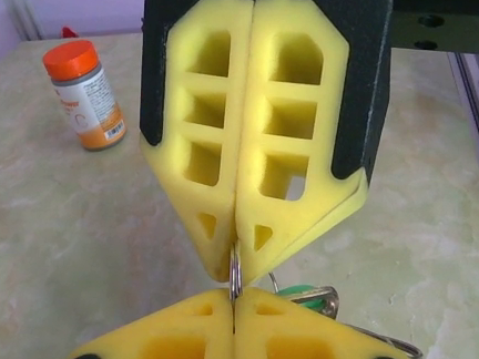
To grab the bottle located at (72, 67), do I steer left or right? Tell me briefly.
My answer: left.
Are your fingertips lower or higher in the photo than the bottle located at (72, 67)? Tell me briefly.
The fingertips are lower in the photo.
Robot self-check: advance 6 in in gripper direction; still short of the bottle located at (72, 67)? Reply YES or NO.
YES.
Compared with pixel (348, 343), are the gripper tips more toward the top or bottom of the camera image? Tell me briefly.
The gripper tips are nearer the top of the camera image than pixel (348, 343).
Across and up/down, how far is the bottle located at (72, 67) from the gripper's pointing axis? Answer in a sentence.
The gripper should go 6.3 in left and 2.5 in down.
